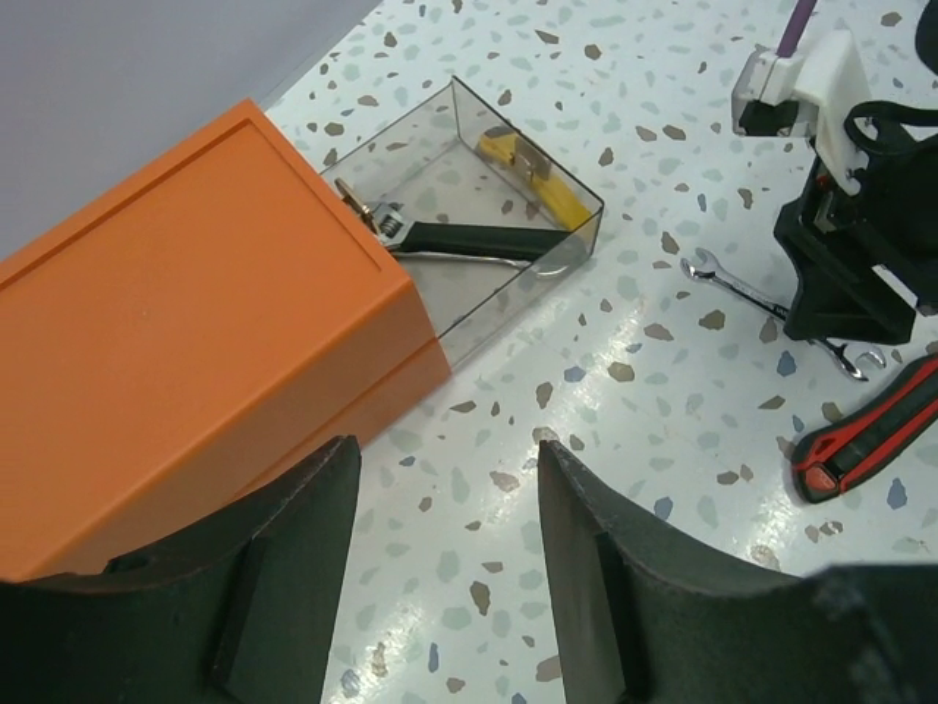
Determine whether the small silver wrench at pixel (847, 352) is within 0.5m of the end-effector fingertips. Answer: yes
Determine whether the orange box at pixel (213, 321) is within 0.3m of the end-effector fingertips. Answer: yes
